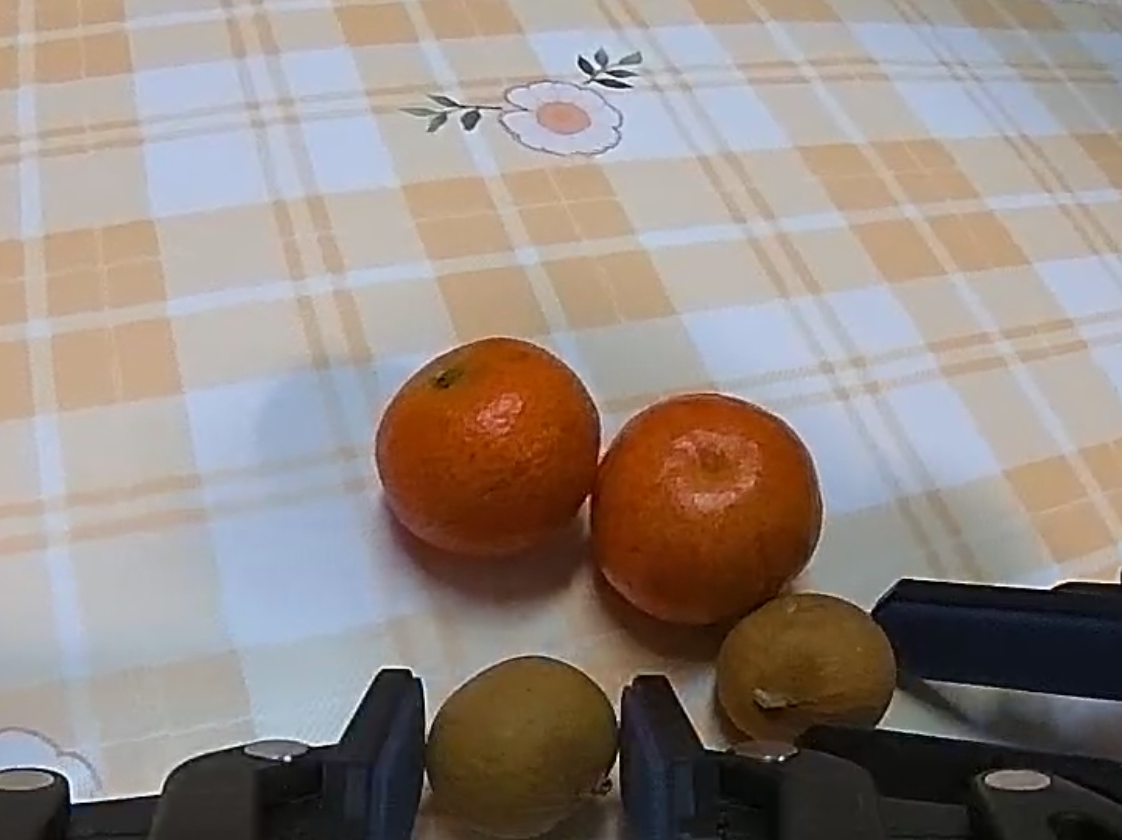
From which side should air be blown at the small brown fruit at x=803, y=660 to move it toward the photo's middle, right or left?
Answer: right
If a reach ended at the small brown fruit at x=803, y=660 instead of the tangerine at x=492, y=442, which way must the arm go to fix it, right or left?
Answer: left
